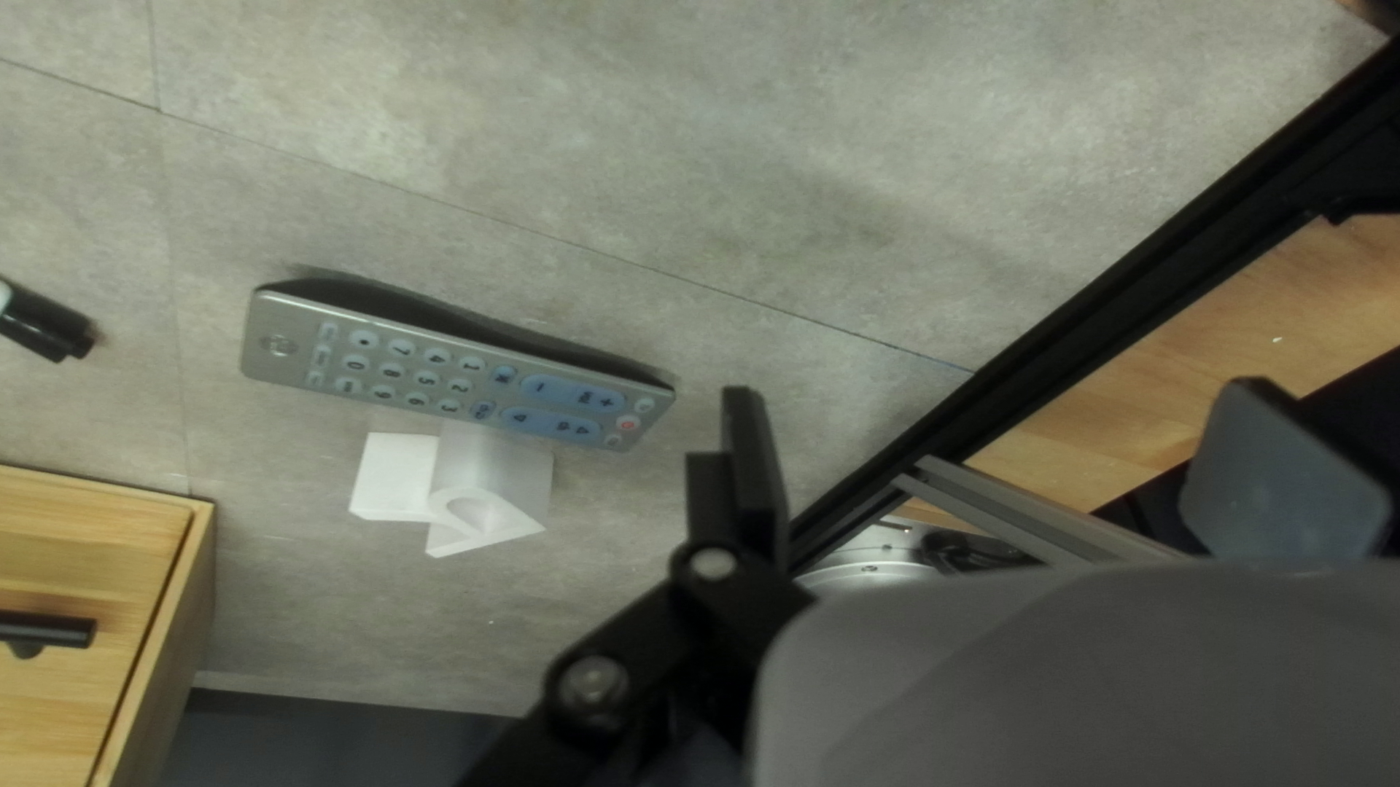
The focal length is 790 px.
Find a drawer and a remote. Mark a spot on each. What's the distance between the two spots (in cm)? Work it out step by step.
Drawer: pixel (104, 545), depth ≈ 36.9 cm
Remote: pixel (352, 339), depth ≈ 26.5 cm
Difference in the image plane ≈ 18.4 cm
Depth difference = 36.9 − 26.5 = 10.4 cm
Straight-line distance = √(difference in the image plane² + depth difference²) = √(18.4² + 10.4²) = 21.1 cm
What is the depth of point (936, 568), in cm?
47.3
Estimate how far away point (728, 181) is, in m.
0.247
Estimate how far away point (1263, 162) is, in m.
0.240
